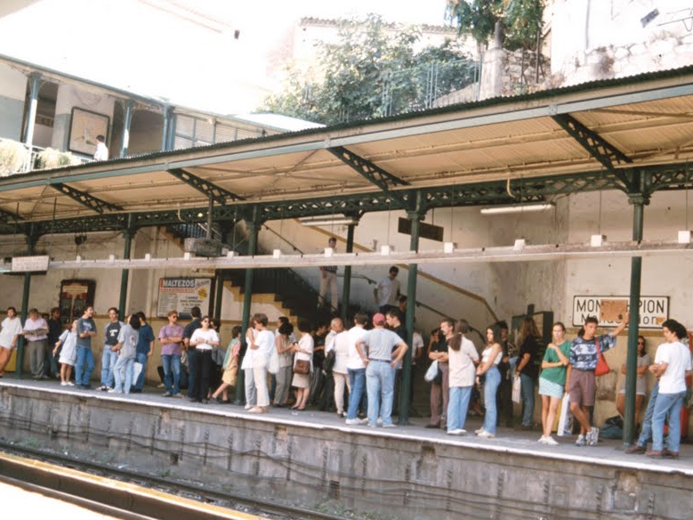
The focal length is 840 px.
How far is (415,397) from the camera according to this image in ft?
55.2

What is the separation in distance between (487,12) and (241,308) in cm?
1287

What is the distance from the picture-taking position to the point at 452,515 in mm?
9779

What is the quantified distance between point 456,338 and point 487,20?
55.5 feet

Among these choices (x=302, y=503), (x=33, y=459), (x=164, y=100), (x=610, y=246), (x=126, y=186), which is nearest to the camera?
(x=610, y=246)

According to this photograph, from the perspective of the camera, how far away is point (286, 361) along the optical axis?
15.1 m

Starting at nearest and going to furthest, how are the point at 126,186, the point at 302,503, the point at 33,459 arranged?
the point at 302,503, the point at 33,459, the point at 126,186

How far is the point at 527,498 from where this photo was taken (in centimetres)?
919

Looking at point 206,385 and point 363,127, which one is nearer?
point 363,127

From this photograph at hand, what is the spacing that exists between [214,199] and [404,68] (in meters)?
16.4

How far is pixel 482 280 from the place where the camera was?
17798 millimetres

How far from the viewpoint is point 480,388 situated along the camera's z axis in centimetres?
1493

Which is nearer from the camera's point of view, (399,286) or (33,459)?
(33,459)

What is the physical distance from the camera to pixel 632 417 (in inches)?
420

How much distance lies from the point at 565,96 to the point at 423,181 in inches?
157

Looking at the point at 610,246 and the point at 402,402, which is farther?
the point at 402,402

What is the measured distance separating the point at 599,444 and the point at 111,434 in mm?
7934

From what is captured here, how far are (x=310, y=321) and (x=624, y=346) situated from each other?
7231 mm

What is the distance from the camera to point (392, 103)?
29002 millimetres

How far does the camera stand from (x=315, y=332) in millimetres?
16393

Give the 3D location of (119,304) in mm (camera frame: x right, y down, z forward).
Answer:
(-5218, 1013, 19406)

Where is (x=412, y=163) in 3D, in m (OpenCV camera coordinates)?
(0.99, -1.45, 12.57)

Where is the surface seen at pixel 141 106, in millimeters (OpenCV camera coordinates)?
(-6094, -4574, 25115)
